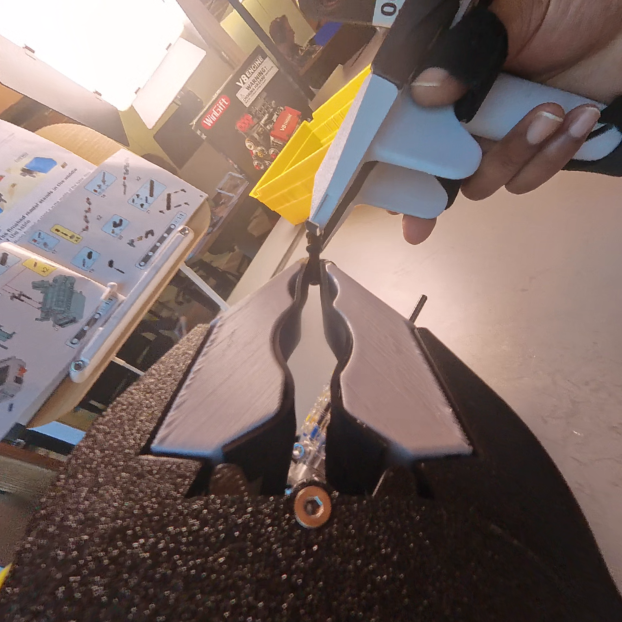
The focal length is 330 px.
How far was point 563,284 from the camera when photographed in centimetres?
20.0

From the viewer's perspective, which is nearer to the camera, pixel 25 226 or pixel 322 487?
pixel 322 487

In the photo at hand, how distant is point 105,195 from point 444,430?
47.4 cm

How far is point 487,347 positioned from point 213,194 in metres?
2.163

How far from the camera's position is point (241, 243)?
8.278 feet

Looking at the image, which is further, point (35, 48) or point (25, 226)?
point (35, 48)

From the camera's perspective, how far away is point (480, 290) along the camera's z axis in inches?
9.55

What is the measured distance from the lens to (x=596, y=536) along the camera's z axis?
0.135 metres

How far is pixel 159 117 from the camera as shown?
2.044 ft

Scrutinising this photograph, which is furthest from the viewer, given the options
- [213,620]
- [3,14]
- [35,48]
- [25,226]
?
[35,48]

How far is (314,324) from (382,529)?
1.092ft

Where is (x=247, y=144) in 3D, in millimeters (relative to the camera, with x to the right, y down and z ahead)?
(-125, -331, 640)

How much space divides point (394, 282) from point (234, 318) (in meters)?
0.247

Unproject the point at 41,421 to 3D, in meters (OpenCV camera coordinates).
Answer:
(-0.266, 0.108, 0.336)

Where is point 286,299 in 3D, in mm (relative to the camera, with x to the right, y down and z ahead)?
(-8, -4, 108)

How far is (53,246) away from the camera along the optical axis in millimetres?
374

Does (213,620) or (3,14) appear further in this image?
(3,14)

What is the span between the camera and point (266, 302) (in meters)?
0.107

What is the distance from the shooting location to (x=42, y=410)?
0.337m

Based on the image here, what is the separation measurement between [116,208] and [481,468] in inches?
18.46

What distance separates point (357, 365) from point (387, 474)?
28 mm

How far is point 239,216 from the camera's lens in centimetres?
219.5

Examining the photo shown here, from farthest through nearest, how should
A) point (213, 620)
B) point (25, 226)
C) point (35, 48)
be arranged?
point (35, 48) > point (25, 226) > point (213, 620)
